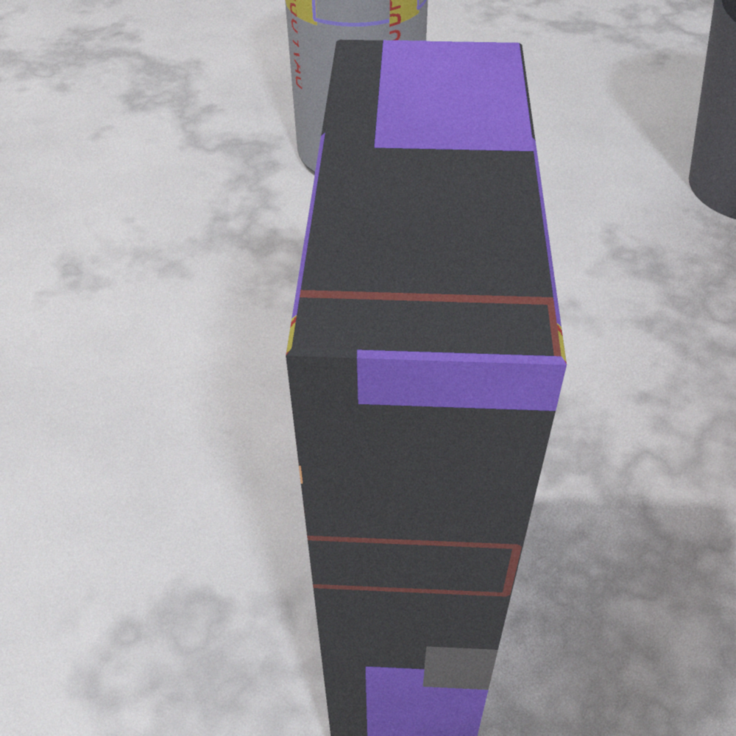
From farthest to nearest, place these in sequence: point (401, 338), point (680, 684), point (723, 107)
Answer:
point (723, 107) > point (680, 684) > point (401, 338)

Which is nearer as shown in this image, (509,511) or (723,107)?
(509,511)

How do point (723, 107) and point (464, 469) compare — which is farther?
point (723, 107)

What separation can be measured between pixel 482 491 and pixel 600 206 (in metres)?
0.316

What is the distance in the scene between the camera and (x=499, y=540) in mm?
152

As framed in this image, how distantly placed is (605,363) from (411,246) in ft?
0.784

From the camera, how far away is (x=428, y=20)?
1.834ft

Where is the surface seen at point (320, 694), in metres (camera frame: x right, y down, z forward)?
(-0.015, 0.100, 0.263)

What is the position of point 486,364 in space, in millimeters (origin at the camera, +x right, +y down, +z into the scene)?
(16, 0, 118)

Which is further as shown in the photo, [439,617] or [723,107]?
[723,107]

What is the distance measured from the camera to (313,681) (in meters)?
0.265

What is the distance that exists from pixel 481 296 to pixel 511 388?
1.4 cm

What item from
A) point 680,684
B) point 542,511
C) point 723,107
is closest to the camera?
point 680,684

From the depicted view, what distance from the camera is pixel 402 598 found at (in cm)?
17.0

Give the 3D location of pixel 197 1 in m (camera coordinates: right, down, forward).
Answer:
(-0.116, -0.249, 0.581)

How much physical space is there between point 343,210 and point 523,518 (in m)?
0.060

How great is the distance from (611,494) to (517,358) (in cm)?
21.0

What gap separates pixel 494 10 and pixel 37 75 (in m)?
0.294

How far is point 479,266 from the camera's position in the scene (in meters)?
0.130

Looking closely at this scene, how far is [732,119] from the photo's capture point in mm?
381

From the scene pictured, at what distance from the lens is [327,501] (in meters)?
0.146

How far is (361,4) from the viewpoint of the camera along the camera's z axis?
365mm

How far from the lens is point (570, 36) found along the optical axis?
0.542 meters
